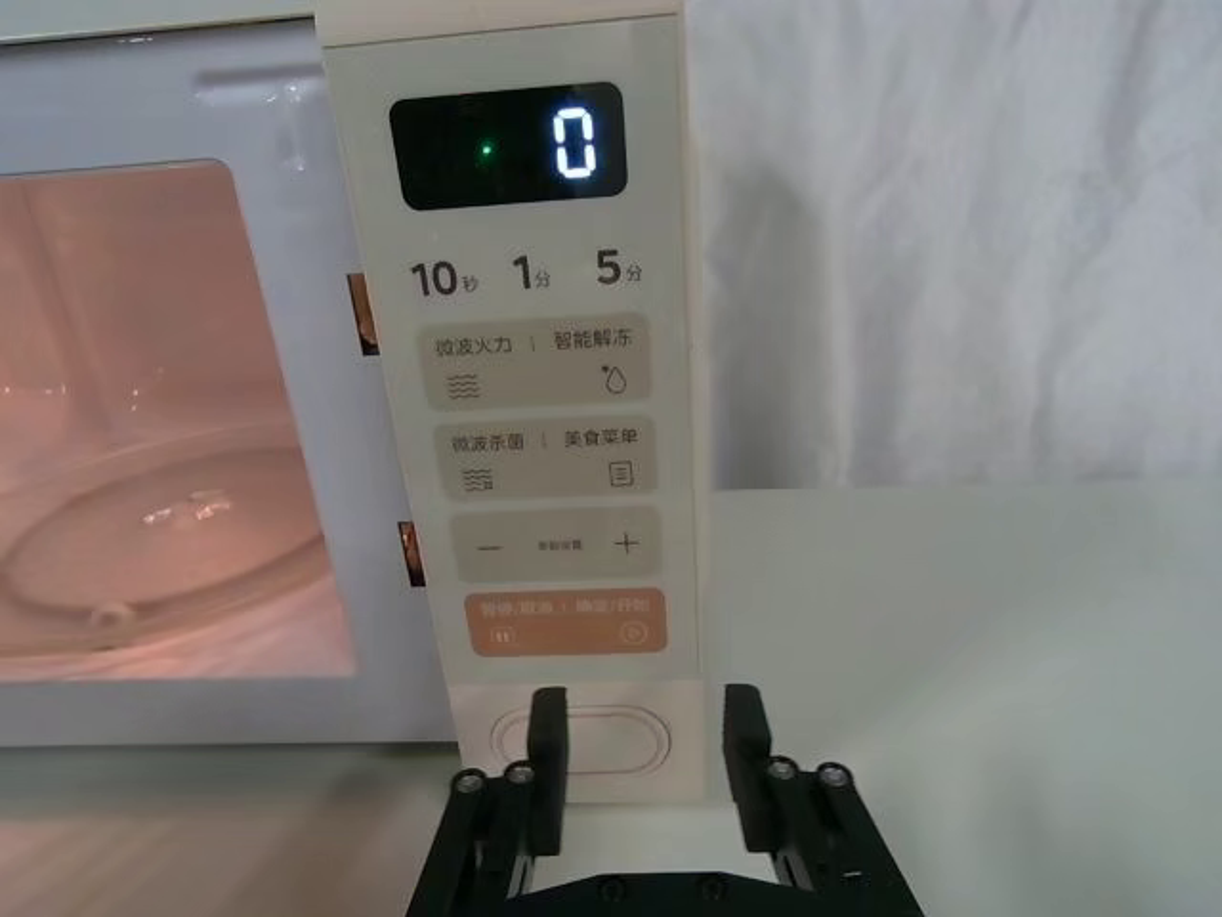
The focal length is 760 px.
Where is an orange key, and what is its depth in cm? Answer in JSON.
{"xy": [566, 619], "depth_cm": 22.1}
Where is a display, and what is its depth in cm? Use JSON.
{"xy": [506, 146], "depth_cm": 16.9}
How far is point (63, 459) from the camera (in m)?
0.478
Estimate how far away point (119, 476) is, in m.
0.448
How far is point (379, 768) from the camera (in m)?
0.290
